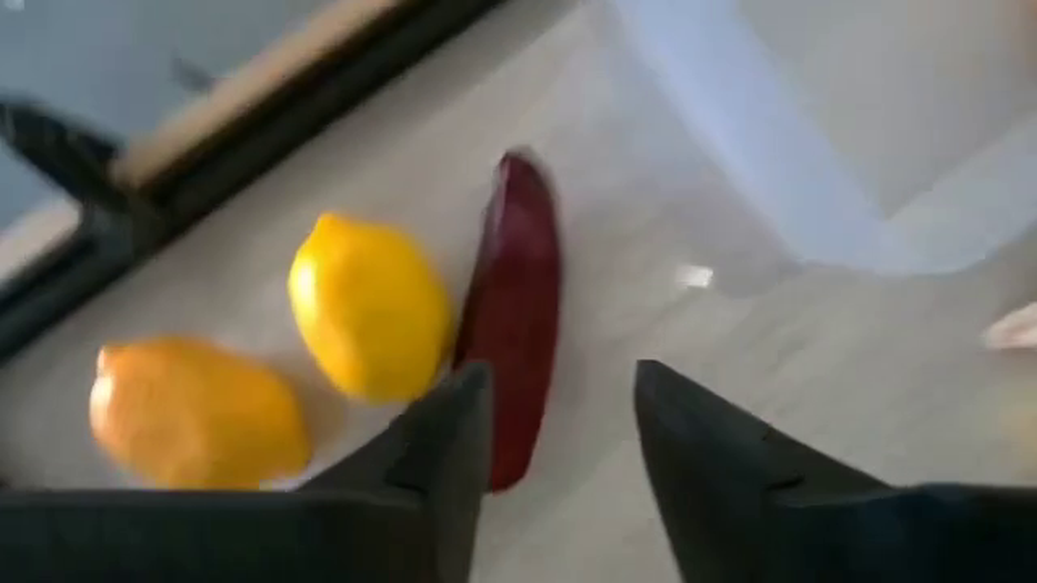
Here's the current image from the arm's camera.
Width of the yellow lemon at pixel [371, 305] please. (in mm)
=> Somewhere near 59 millimetres.
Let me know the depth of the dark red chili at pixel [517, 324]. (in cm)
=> It's roughly 18.6 centimetres from the lens.
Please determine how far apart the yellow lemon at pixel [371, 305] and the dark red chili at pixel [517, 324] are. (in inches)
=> The distance is about 2.0 inches.
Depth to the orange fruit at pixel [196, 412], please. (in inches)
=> That's 6.6 inches.
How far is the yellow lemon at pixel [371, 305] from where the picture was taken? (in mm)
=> It's about 169 millimetres away.
